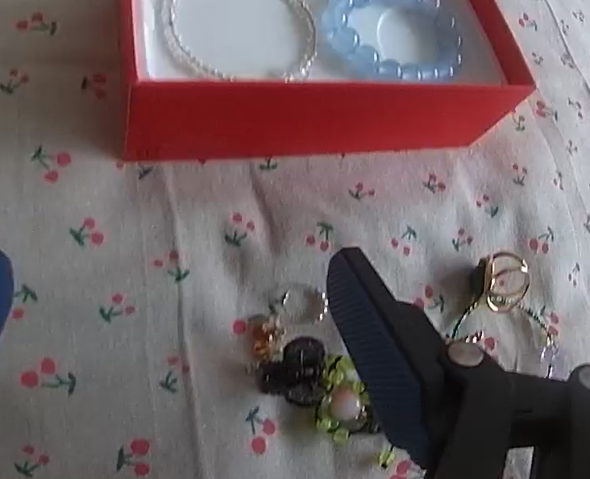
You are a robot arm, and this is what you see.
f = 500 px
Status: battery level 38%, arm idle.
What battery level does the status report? 38%
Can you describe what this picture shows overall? A robot gripper is held over a pale cloth printed with small red cherries and green leaves. A red box with a white inside holds two beaded bracelets, one clear or white and one light blue. Several small pieces of jewelry, including rings and beaded items, lie on the cloth.
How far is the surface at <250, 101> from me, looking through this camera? approx. 157 millimetres
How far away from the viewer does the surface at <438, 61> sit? approx. 208 millimetres
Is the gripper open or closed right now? Open
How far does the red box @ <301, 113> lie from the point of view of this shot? approx. 173 millimetres
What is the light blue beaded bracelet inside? The red box
